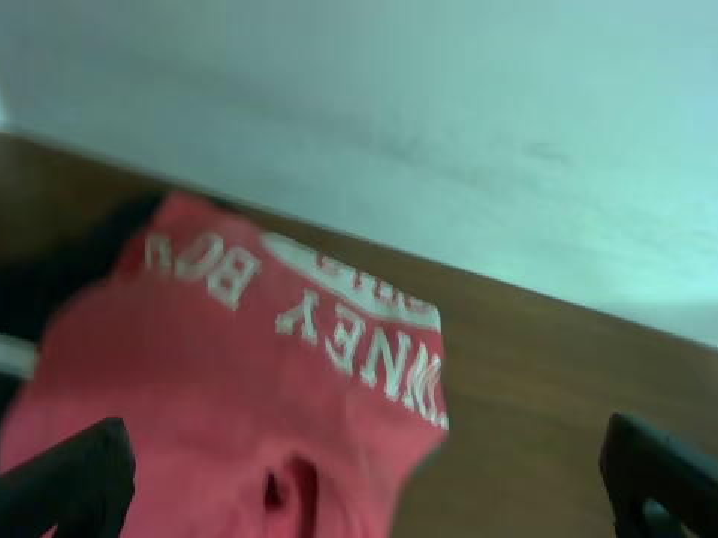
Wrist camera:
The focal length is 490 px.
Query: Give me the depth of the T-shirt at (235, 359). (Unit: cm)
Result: 26.8
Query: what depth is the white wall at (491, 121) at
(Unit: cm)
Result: 40.5
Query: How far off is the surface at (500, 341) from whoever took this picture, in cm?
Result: 49.9
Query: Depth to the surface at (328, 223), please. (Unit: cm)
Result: 52.8
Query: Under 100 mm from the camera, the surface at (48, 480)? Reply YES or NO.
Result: YES
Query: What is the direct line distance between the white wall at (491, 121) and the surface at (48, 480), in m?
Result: 0.399
